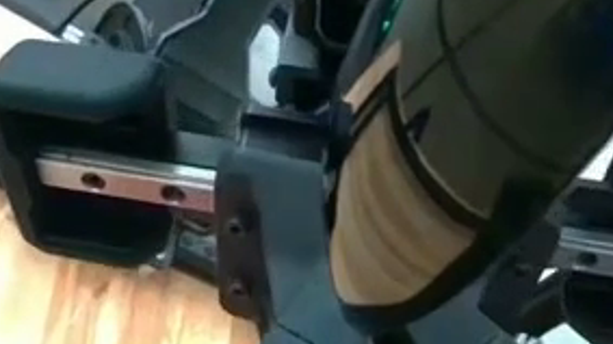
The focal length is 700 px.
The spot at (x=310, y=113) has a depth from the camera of 16 centimeters.
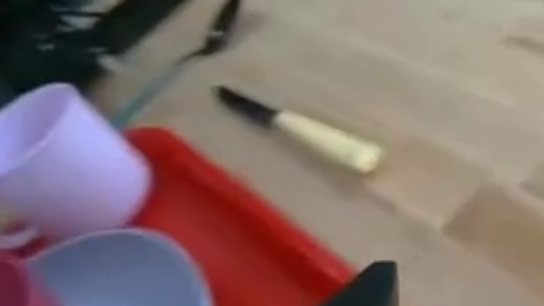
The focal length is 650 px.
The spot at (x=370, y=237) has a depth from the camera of 36 centimeters.
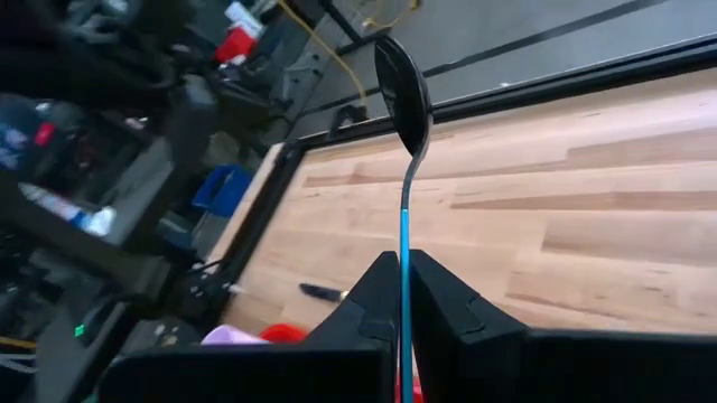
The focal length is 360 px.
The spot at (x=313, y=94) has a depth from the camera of 347 centimeters.
